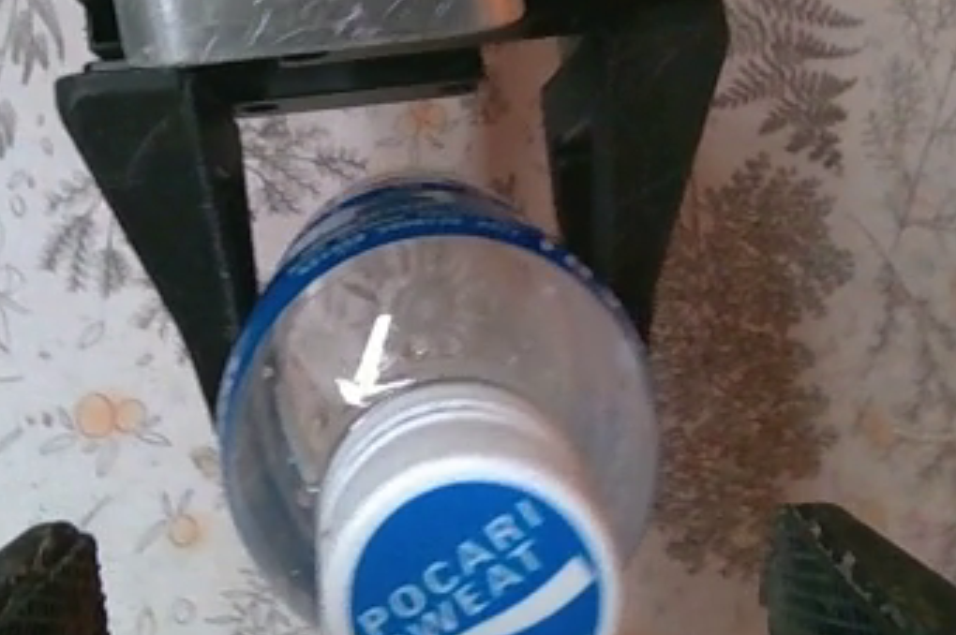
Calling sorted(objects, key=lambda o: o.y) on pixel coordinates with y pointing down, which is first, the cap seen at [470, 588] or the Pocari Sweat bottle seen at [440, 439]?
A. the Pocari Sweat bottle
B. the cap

A.

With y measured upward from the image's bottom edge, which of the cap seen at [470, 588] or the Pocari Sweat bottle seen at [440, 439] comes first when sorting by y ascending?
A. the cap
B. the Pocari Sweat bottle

A.

